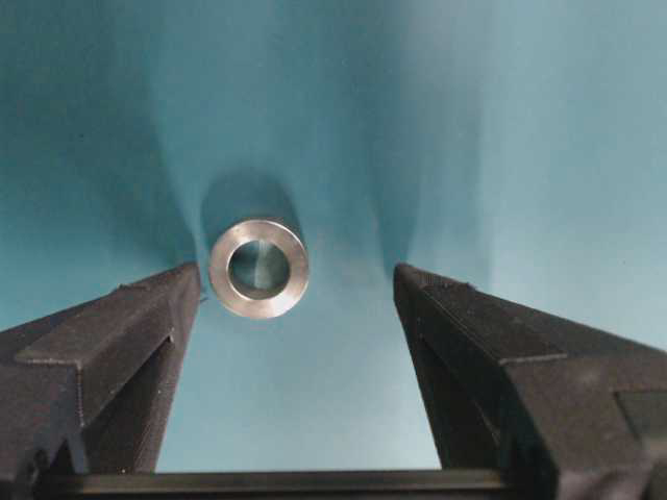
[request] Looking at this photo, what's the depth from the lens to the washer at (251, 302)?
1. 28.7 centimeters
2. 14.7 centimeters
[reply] 2. 14.7 centimeters
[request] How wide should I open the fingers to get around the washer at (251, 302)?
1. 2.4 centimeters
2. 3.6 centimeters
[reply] 1. 2.4 centimeters
